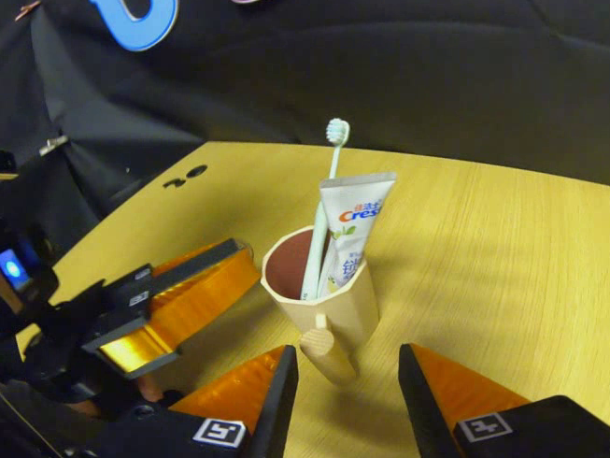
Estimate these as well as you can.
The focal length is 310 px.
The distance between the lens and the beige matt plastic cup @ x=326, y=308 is 6.9 inches.
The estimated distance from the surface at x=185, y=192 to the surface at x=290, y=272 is 17.8 inches.
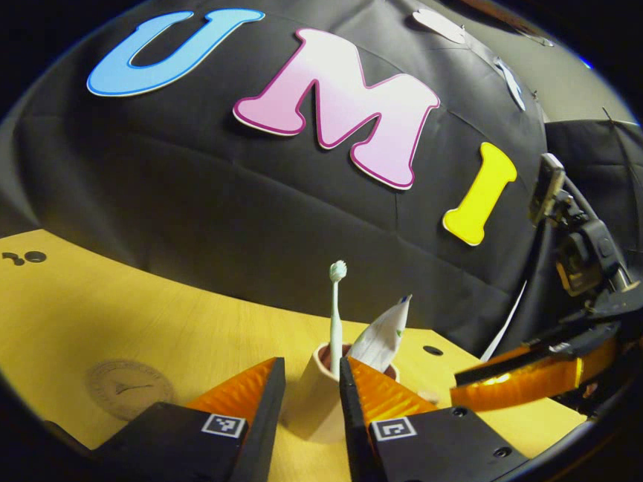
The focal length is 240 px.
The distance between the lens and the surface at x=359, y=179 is 15.1 inches.
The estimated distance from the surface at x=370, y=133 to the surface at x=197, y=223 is 13.1 inches.
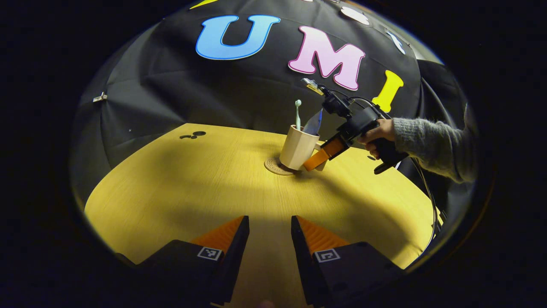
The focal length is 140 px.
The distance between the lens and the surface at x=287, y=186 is 11.3 inches.
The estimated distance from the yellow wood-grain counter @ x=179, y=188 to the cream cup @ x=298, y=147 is 10.5 inches.
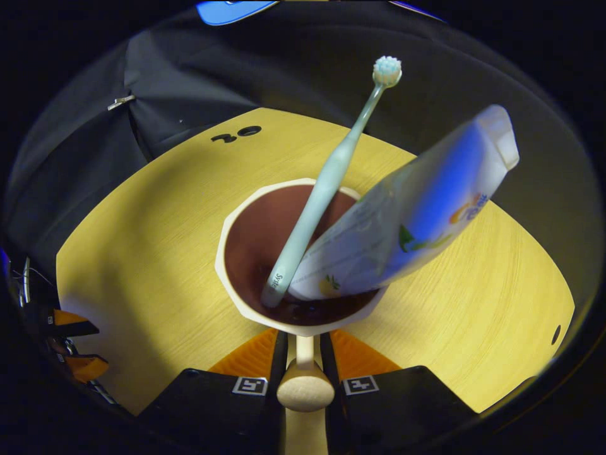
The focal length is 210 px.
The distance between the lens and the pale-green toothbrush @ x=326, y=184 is 3.6 inches.
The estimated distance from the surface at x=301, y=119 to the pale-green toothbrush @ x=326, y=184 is 16.3 inches.
